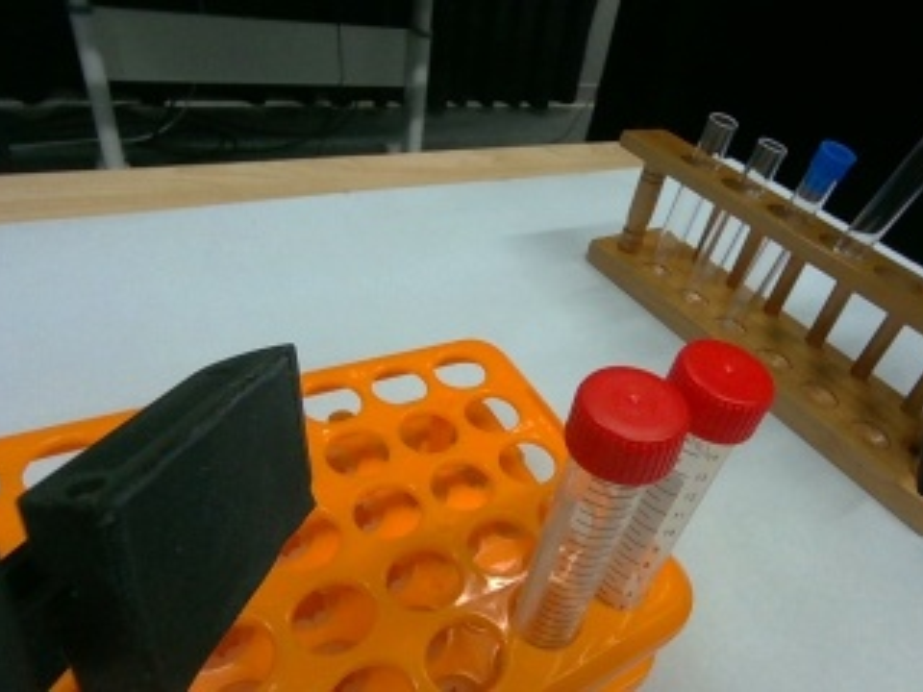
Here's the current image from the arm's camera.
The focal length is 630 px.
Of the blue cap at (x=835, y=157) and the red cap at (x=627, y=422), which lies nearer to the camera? the red cap
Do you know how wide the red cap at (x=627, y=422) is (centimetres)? 2.0 centimeters
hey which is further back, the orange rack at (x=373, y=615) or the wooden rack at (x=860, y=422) the wooden rack
